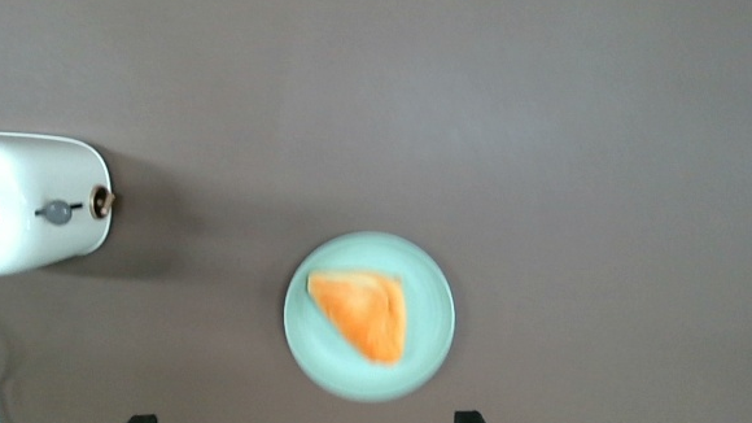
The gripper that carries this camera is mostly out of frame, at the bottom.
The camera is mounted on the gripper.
[request] Suppose you drive the end effector forward by 20 cm. Would you still come up short of the toaster located at 13,203? Answer yes or no.
[reply] Yes
[request] How far across, left or right, is the toaster located at 13,203 from the jaws (cm)? Tell me briefly.
[reply] From here, 28 cm to the left.
[request] Is the button located at 56,210 positioned less than 100 cm from the arm's fingertips? Answer yes or no.
[reply] Yes
[request] Would you say the end effector should go up or down, in its camera view, to point directly at the toaster located at 13,203? Tell me briefly.
[reply] Up.
